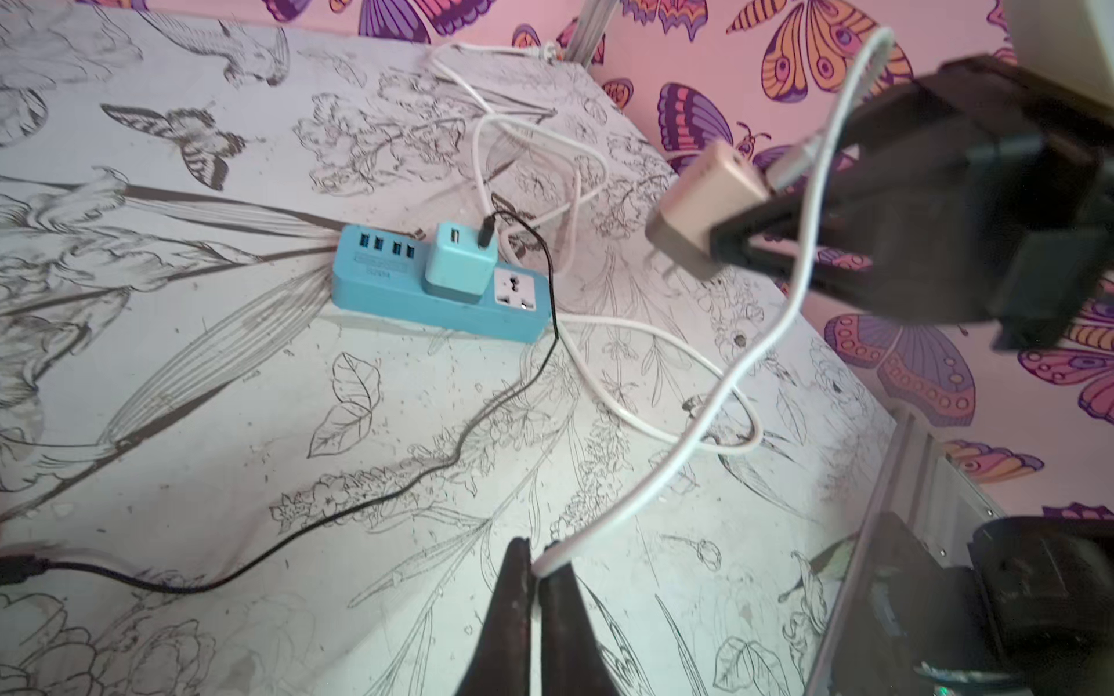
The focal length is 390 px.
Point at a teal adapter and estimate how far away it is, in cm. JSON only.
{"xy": [461, 260], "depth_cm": 24.7}
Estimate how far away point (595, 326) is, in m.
0.370
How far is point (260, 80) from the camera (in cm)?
35.3
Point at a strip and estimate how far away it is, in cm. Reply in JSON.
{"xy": [373, 283], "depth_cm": 25.9}
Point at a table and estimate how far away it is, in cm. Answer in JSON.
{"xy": [181, 362], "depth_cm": 21.9}
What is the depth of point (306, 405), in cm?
23.4
